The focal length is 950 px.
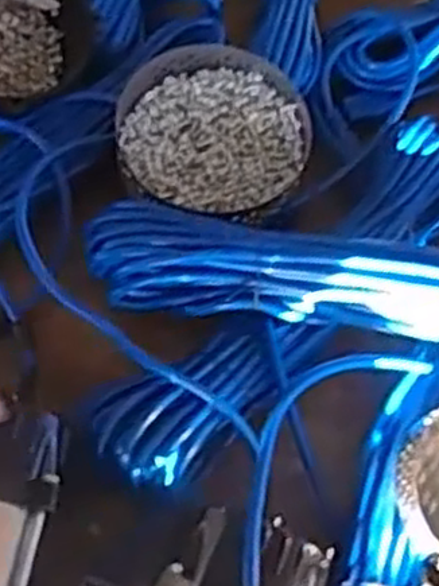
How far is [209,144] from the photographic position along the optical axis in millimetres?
683

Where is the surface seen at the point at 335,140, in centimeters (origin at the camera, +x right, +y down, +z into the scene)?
(8.8, -11.5, 71.0)

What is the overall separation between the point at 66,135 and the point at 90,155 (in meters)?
0.03

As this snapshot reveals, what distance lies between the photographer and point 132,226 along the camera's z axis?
2.016ft

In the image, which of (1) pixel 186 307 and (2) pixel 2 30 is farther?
(2) pixel 2 30

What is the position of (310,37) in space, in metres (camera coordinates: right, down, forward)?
(0.071, -0.201, 0.741)

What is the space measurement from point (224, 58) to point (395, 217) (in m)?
0.17

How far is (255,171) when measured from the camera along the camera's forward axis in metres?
0.68

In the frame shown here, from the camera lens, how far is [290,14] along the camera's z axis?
744 millimetres

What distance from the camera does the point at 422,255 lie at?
23.49 inches

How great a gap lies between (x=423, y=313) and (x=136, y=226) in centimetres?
19.1

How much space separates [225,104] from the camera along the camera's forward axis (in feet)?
2.27

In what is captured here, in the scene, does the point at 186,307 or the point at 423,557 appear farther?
the point at 186,307

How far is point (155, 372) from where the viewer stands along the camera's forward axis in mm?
577

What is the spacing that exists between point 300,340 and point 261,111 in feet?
0.58

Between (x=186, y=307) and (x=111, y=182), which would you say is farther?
(x=111, y=182)

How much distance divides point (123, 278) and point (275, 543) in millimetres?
195

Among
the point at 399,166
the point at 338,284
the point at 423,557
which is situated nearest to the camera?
the point at 423,557

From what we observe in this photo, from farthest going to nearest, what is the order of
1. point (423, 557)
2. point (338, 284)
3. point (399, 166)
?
point (399, 166)
point (338, 284)
point (423, 557)

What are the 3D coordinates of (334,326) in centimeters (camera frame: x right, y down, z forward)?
(7.6, 2.2, 62.6)

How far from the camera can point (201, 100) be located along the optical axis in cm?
69.2

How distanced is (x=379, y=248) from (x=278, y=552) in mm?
205

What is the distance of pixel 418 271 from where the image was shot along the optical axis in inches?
23.22
